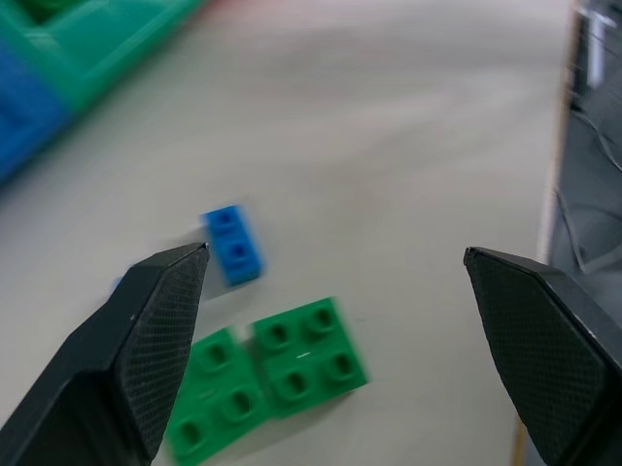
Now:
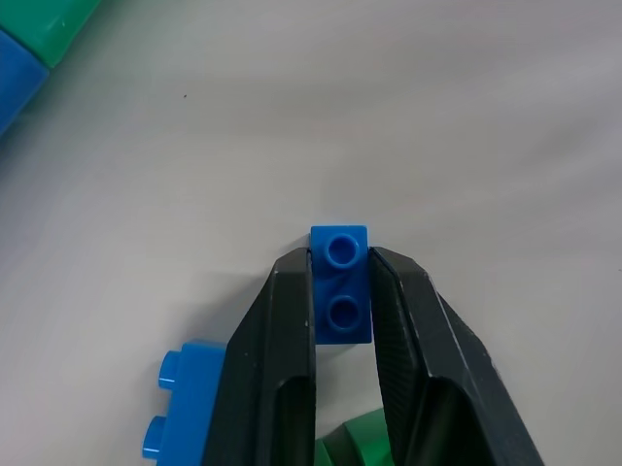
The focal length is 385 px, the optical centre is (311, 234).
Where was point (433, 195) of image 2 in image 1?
[324, 194]
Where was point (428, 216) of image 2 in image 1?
[320, 205]
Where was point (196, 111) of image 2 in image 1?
[174, 148]
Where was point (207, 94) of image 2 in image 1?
[181, 140]
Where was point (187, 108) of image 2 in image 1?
[168, 146]
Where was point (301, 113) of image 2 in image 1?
[240, 150]
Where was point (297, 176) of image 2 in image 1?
[236, 183]
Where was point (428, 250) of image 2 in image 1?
[320, 224]
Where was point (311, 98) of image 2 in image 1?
[246, 142]
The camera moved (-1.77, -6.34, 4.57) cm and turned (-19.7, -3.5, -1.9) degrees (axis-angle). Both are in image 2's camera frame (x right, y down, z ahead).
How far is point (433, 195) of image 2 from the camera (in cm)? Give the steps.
In image 1: (324, 194)
Lens distortion: small
Without the rotation = (324, 194) rotated by (19.7, 3.5, 1.9) degrees = (354, 50)
Shift in y = 50 - 195 = -145 px
Pixels from centre = 50 - 234 = -184 px
Depth = (focal length · move down - pixels from centre · move ahead) / shift = (385 · (-6.34) - (-184) · 4.57) / (-145) = (-2440.9 - (-840.88)) / (-145) = -1600.02 / (-145) = 11.0 cm
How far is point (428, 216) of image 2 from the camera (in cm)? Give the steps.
In image 1: (320, 205)
Lens distortion: small
Without the rotation = (320, 205) rotated by (19.7, 3.5, 1.9) degrees = (349, 63)
Shift in y = 63 - 216 = -153 px
Pixels from centre = 63 - 234 = -171 px
Depth = (focal length · move down - pixels from centre · move ahead) / shift = (385 · (-6.34) - (-171) · 4.57) / (-153) = (-2440.9 - (-781.47)) / (-153) = -1659.43 / (-153) = 10.8 cm
